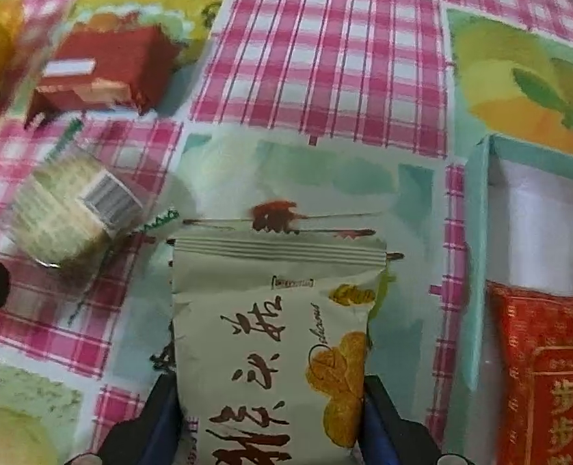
Prompt: Need the closer of point (569, 414) and point (241, 183) to the camera. Use a full sentence.
Response: In this photo, of point (569, 414) and point (241, 183), the one closer to the camera is point (569, 414).

Prompt: How far do you reckon point (485, 384) is from point (241, 183)? Tell me briefly.
Response: The 3D distance between point (485, 384) and point (241, 183) comes to 12.9 centimeters.

Prompt: What's the distance between point (1, 36) and point (569, 414)? Use a full sentence.
Response: A straight line from point (1, 36) to point (569, 414) would be 35.6 centimeters long.

